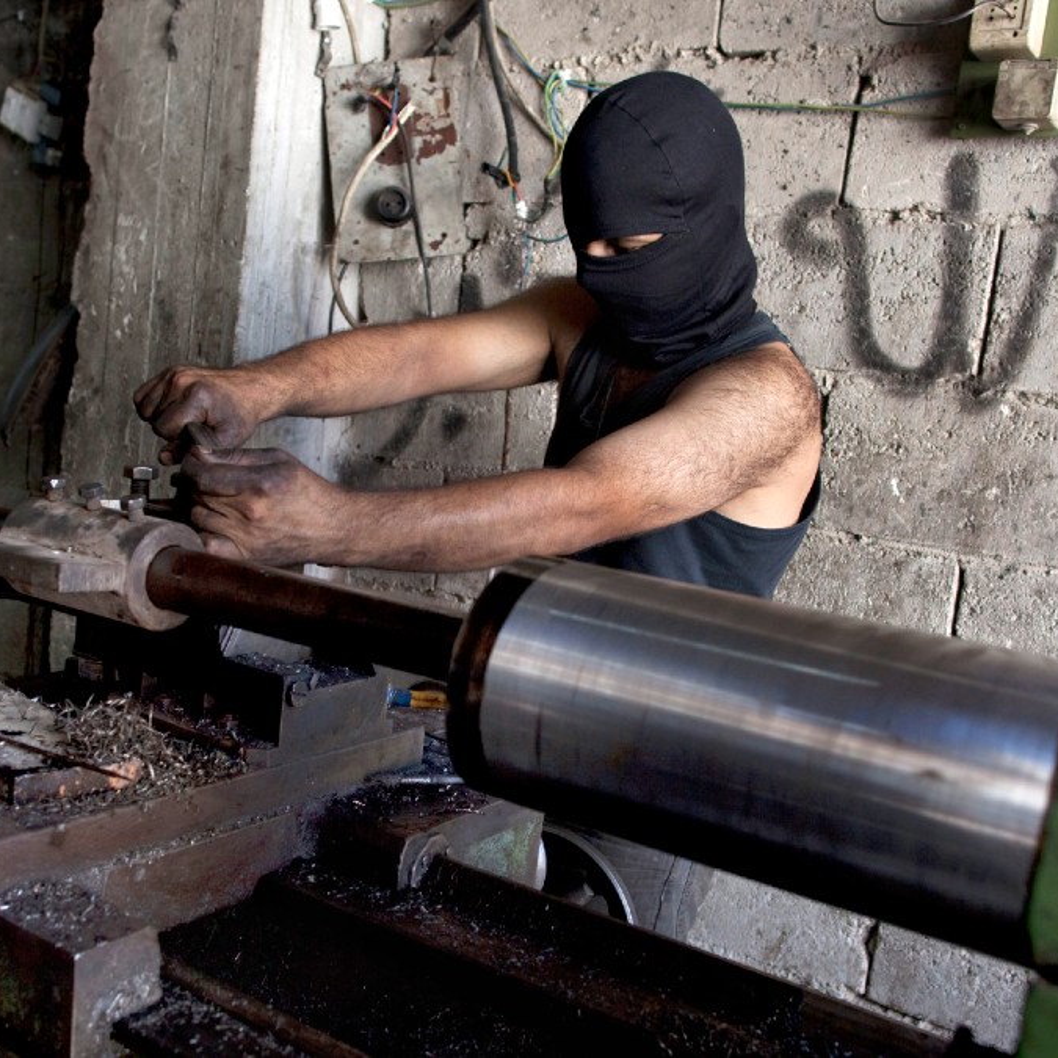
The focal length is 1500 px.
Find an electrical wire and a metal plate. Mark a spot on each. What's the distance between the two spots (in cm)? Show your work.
Electrical wire: pixel (351, 199), depth ~ 213.6 cm
Metal plate: pixel (392, 165), depth ~ 209.5 cm
Offset across the image ~ 7.2 cm
Depth offset = 213.6 - 209.5 = 4.1 cm
Total distance = sqrt(offset across the image**2 + depth offset**2) = sqrt(7.2**2 + 4.1**2) = 8.3 cm
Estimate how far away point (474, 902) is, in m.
1.107
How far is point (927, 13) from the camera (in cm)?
169.7
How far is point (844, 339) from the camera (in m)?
1.791
